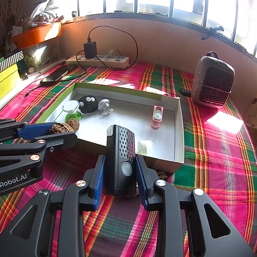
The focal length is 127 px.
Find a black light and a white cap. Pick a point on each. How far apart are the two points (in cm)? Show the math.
Black light: pixel (121, 160), depth ≈ 10.4 cm
White cap: pixel (145, 147), depth ≈ 17.1 cm
Gap in the image plane ≈ 3.4 cm
Depth gap = 17.1 - 10.4 = 6.7 cm
Distance = √(gap in the image plane² + depth gap²) = √(3.4² + 6.7²) = 7.5 cm
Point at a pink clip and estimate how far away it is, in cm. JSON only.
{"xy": [157, 115], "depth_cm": 22.0}
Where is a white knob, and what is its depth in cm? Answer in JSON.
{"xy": [104, 105], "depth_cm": 24.5}
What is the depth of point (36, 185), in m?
0.151
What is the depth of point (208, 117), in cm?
25.7
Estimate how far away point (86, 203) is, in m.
0.065
